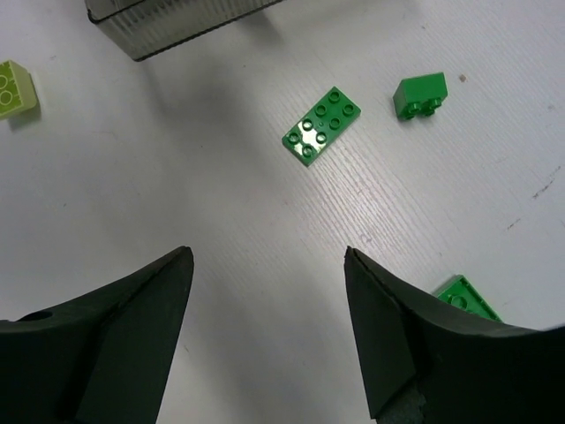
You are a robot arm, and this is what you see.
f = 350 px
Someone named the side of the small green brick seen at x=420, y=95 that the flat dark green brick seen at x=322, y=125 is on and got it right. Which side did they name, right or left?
Left.

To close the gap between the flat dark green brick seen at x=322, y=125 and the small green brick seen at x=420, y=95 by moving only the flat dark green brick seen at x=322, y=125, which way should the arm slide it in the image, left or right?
Right.

